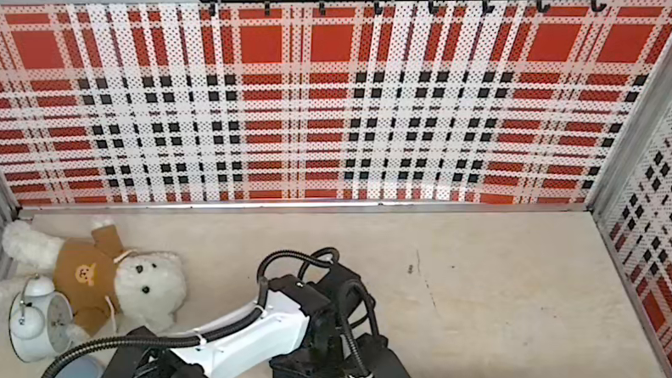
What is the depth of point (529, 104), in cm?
110.8
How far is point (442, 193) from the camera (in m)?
1.274
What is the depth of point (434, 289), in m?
1.113
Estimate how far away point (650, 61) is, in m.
1.031
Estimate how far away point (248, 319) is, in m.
0.633
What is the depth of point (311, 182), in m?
1.271
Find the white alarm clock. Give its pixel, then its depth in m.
(40, 324), 0.927 m
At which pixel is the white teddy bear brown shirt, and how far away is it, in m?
(108, 287), 1.027 m
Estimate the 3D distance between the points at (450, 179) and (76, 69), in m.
0.731
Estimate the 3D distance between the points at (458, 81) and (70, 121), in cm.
69.1
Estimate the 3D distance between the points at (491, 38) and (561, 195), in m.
0.400
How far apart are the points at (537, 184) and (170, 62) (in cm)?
75.0
